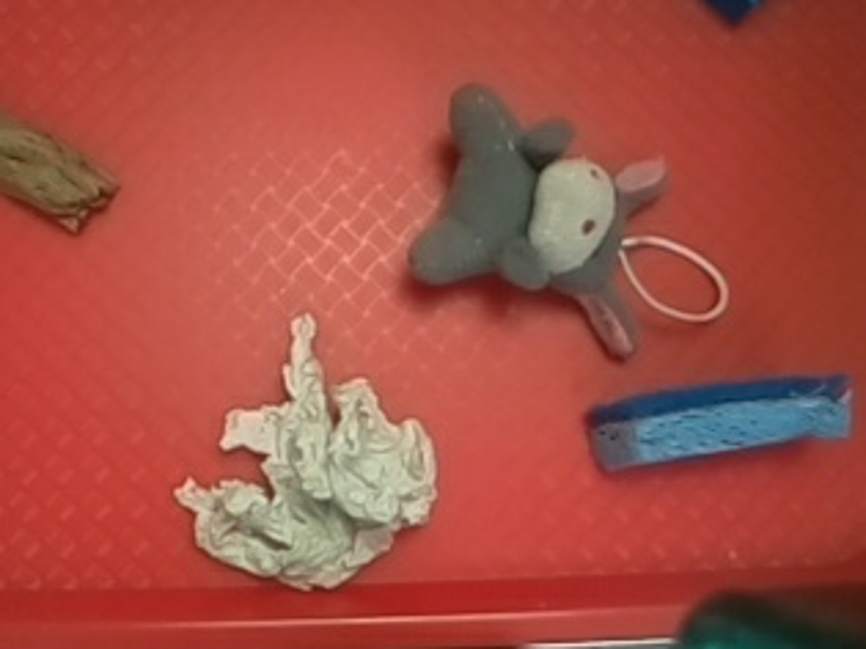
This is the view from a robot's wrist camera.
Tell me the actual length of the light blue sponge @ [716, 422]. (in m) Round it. Approximately 0.08 m
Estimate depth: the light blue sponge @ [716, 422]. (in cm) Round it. Approximately 27 cm
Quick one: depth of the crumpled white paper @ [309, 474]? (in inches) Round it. Approximately 10 in
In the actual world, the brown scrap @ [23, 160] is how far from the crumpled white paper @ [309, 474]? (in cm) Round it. Approximately 13 cm
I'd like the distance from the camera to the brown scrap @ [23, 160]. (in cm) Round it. Approximately 28 cm
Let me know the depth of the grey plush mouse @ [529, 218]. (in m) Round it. Approximately 0.25 m
